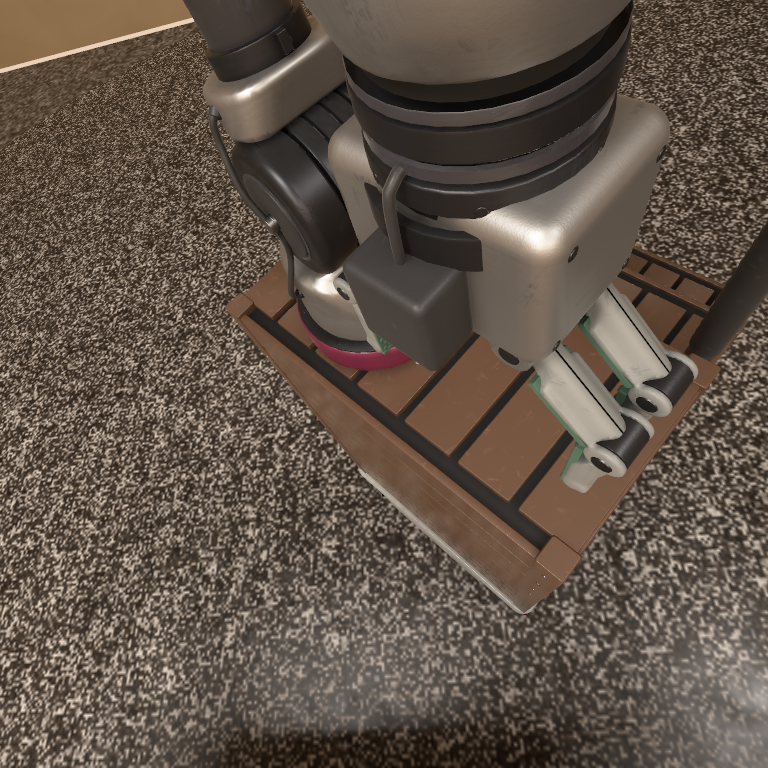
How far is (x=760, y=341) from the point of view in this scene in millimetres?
1344

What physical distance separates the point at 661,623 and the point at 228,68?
130.0 cm

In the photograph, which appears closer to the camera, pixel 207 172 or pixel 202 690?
pixel 202 690

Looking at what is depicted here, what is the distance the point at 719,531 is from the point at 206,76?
9.566 feet

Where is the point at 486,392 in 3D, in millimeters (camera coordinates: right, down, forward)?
(106, 9, 512)

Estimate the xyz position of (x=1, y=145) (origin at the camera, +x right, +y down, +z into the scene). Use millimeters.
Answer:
(-2050, -1278, 2641)

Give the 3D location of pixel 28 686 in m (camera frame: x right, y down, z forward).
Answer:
(-0.959, 0.816, 1.328)

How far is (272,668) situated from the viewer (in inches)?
48.28

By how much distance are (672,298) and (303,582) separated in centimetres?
107.7

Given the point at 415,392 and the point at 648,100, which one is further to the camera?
the point at 648,100

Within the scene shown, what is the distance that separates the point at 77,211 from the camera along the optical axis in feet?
7.346

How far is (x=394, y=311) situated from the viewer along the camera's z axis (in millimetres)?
139

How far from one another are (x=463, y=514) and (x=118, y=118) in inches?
113.30

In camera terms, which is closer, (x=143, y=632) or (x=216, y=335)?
(x=143, y=632)

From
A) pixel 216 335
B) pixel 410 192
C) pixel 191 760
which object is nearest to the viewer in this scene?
pixel 410 192

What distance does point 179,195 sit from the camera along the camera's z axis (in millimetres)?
2141

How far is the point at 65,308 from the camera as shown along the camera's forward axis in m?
1.966

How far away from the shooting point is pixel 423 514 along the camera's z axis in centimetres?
94.4

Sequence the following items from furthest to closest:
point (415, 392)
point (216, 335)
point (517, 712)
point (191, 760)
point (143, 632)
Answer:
point (216, 335), point (143, 632), point (191, 760), point (517, 712), point (415, 392)

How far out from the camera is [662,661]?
1075 mm

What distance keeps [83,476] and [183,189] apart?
4.208 ft

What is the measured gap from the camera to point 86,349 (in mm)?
1843

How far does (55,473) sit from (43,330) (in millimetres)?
648
